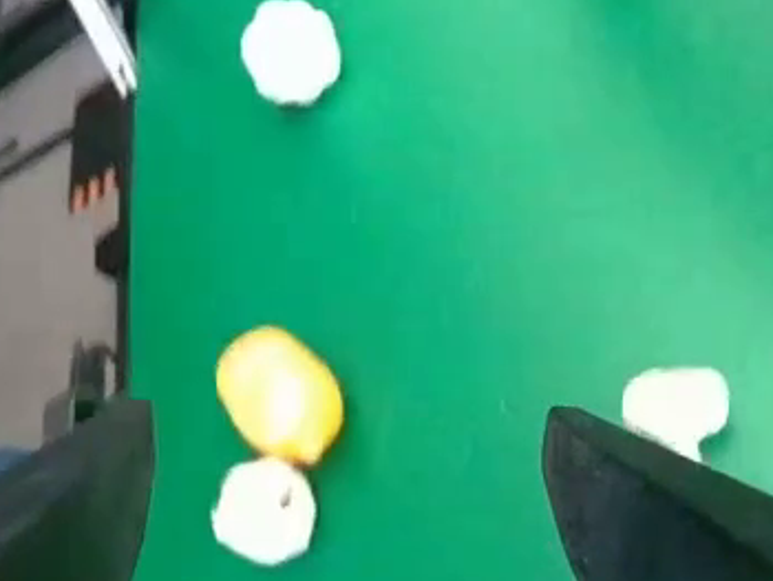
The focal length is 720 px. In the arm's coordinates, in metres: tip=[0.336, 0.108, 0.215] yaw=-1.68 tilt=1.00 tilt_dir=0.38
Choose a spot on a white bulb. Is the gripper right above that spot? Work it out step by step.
White bulb: at (266, 513)
Where the gripper would land: (659, 577)
Offset right in the picture ≈ -0.149 m
Offset up in the picture ≈ 0.033 m
Picture right, in the arm's axes = (cos(yaw), sin(yaw)) = (cos(-1.68), sin(-1.68)) = (-0.109, -0.994)
Picture up, in the arm's axes = (-sin(yaw), cos(yaw)) = (0.994, -0.109)
Move = offset right × picture right + offset up × picture up = -0.149 × (-0.109, -0.994) + 0.033 × (0.994, -0.109) = (0.049, 0.145) m
New position = tip + move = (0.336, 0.108) + (0.049, 0.145) = (0.385, 0.253) m
Distance to move = √(0.049² + 0.145²) = 0.153 m
Lined up (within 0.02 m)? 0.153 ≥ 0.02, so no
